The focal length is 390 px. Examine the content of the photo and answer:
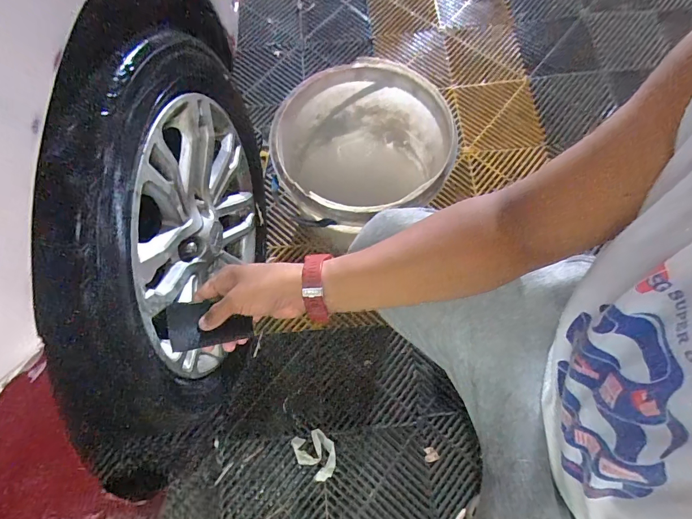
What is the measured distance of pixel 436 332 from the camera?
19.41 inches

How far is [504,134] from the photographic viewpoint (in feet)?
3.15

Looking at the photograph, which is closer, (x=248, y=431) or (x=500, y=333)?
(x=500, y=333)

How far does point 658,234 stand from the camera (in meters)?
0.27

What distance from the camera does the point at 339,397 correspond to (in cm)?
79.0

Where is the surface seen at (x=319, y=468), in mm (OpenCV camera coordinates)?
(-49, 393, 730)

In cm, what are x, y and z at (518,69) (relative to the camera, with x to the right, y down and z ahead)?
(45.2, -50.0, 101.9)

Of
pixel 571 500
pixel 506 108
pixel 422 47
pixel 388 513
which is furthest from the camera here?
pixel 422 47

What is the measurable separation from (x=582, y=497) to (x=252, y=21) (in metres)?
1.25

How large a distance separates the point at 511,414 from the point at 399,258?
22.7 centimetres

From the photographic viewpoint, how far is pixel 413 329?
515 millimetres

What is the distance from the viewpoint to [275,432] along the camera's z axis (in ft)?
2.49

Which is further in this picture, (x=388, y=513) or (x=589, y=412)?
(x=388, y=513)

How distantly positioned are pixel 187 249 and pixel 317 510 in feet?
1.73

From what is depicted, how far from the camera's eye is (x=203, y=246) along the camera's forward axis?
0.57m

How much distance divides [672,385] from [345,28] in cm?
114.4

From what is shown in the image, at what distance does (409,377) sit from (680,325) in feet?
1.92

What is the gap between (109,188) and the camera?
1.162 feet

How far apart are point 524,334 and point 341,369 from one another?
1.433 ft

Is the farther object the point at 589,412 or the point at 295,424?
the point at 295,424

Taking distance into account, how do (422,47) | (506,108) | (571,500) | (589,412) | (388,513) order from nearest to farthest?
(589,412), (571,500), (388,513), (506,108), (422,47)

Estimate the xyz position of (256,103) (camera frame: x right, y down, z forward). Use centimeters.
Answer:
(-23.1, -40.3, 100.0)

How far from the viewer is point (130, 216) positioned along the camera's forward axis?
0.39m
